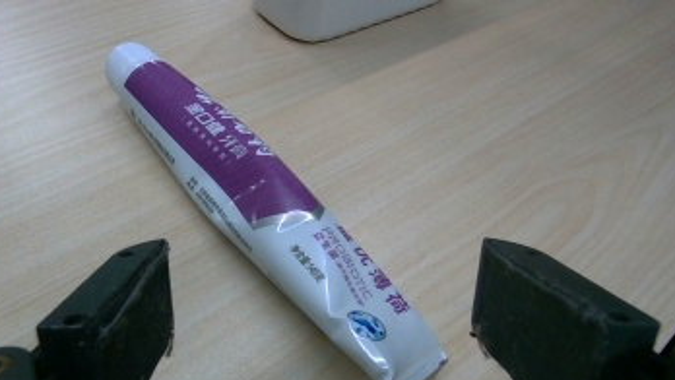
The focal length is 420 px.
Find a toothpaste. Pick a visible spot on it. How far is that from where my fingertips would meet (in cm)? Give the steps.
Where the fingertips would meet: pixel (326, 260), depth: about 11.4 cm
Toothpaste: pixel (268, 194), depth: about 15.4 cm
Forward = object depth - fingertip depth = 15.4 - 11.4 = 4.0 cm
Right of the fingertips: about -1.8 cm
Down from the fingertips: about -2.1 cm
Distance = sqrt(forward^2 + right^2 + down^2) = sqrt(4.0^2 + (-1.8)^2 + (-2.1)^2) = 4.9 cm
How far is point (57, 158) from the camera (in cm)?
19.2
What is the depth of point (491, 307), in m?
0.09
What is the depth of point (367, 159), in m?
0.21
